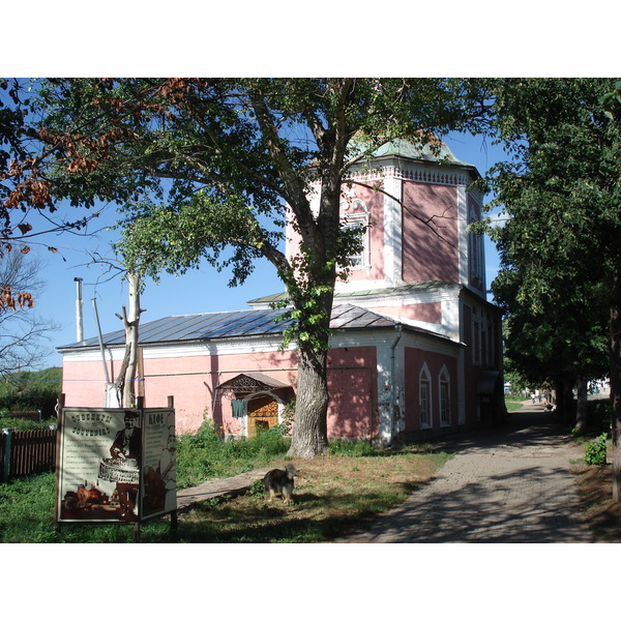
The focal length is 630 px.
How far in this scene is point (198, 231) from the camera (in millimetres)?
12812

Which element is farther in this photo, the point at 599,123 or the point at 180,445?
the point at 180,445

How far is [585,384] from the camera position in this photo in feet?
68.5

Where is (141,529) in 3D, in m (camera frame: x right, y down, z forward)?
(-2.01, 2.60, 7.52)

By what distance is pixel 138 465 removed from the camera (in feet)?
23.5

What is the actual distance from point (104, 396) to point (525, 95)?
17564 millimetres

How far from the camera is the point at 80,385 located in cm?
2294

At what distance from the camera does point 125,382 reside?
824 inches

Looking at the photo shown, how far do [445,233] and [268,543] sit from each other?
19.4m

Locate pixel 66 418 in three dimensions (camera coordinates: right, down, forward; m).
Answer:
(-2.78, 1.23, 7.24)

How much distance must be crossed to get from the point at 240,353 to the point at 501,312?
15.3 metres

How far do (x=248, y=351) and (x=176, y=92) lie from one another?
1386cm

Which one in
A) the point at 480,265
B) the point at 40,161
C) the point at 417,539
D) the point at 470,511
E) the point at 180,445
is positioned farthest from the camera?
the point at 480,265

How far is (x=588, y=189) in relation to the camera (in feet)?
27.0

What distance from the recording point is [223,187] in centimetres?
1385

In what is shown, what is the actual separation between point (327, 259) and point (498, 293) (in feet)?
51.8

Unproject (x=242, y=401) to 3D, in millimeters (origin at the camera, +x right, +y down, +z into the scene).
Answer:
(-2051, 2739, 19188)

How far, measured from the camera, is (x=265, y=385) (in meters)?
19.0

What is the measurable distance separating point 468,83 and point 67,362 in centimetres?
1741

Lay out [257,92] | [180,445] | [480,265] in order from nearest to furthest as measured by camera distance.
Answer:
1. [257,92]
2. [180,445]
3. [480,265]

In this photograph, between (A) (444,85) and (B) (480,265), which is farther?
(B) (480,265)

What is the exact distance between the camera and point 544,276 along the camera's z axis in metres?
9.31
